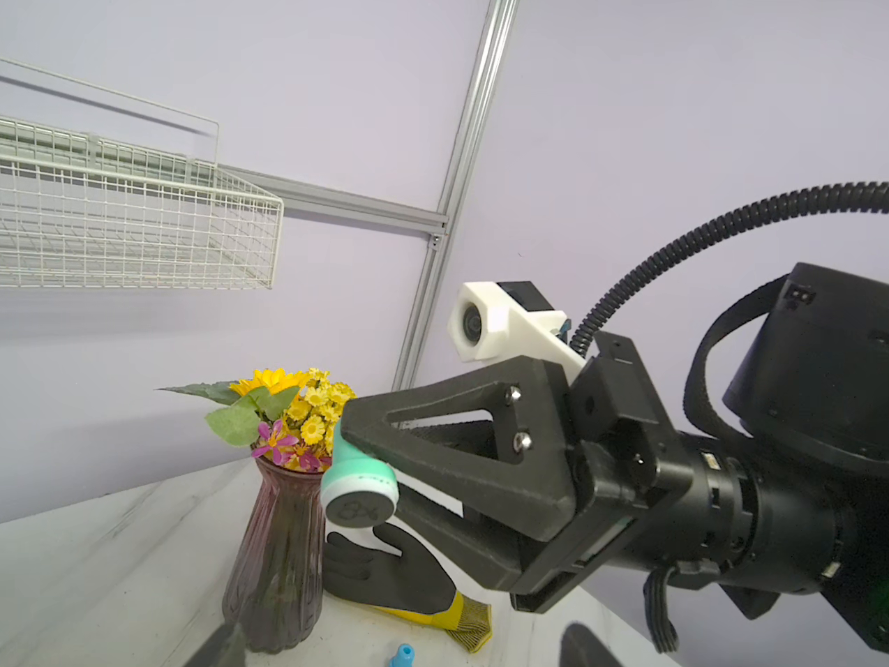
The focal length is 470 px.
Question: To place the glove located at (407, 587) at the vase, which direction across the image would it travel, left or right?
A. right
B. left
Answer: B

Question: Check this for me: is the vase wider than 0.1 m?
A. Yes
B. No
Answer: B

